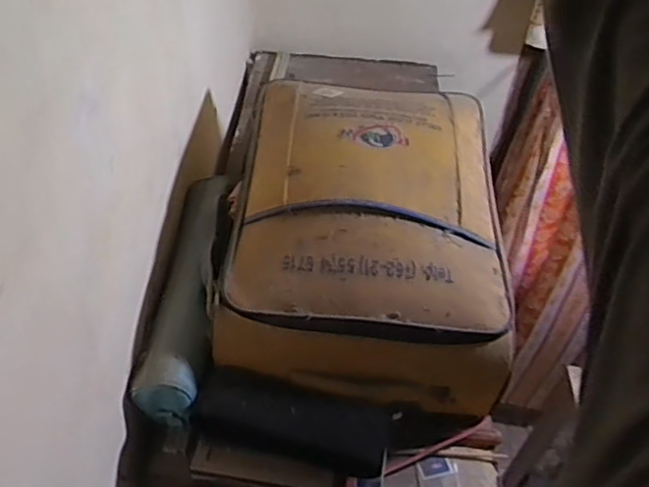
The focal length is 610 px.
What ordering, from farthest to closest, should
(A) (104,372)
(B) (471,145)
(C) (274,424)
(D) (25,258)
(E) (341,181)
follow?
(B) (471,145), (E) (341,181), (C) (274,424), (A) (104,372), (D) (25,258)

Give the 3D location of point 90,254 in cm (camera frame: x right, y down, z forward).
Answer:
(-25.8, 1.2, 66.3)

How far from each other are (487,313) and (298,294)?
0.841ft

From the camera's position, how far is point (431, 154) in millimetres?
957

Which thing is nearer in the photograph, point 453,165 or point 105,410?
point 105,410

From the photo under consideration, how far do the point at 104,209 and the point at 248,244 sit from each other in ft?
0.76

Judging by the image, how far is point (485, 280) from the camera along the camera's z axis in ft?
2.83

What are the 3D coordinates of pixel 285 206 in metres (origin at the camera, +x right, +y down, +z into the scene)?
(-0.058, -0.054, 0.895)

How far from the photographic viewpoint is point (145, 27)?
790mm

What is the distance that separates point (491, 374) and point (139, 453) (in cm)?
51.3

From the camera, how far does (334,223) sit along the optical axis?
34.11 inches

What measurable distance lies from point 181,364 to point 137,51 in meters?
0.42

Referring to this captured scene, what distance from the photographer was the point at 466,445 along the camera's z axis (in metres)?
0.94

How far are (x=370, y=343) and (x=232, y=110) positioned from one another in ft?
2.73

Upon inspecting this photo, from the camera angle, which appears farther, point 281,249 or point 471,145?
point 471,145

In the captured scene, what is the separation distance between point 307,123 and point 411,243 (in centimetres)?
27.0

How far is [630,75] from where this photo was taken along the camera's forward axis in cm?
22.3

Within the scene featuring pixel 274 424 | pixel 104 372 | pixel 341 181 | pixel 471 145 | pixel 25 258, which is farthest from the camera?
pixel 471 145

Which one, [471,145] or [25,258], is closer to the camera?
[25,258]

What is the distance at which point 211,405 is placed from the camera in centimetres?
83.9

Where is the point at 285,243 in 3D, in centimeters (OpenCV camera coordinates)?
(-5.6, 0.1, 86.2)

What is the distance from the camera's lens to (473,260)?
886 mm

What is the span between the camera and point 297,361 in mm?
862
